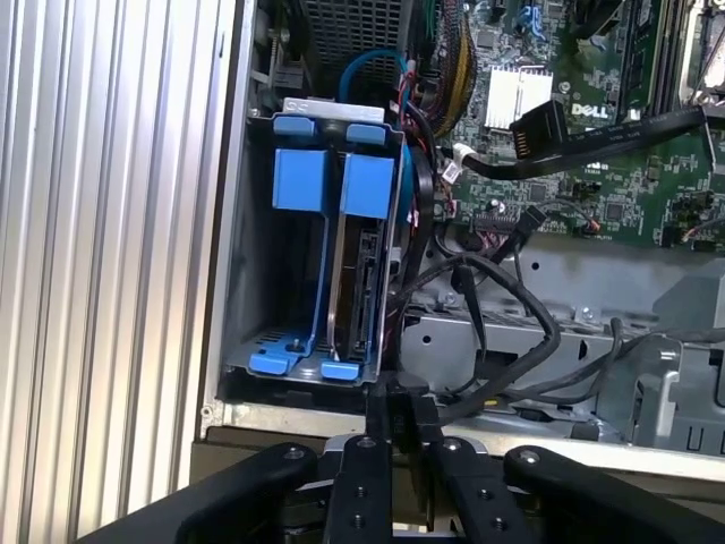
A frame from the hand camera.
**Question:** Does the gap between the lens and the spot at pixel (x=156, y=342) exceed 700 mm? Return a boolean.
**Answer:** False

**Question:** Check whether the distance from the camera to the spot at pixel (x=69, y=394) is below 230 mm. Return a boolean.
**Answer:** False

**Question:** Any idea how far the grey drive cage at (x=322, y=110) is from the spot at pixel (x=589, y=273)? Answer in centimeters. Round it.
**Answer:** 25 cm.

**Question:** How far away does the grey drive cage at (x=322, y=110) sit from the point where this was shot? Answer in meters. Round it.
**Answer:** 0.19 m.

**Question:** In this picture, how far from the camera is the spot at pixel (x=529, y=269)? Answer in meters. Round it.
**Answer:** 0.34 m.

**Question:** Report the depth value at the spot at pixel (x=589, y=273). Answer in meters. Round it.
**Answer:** 0.34 m.

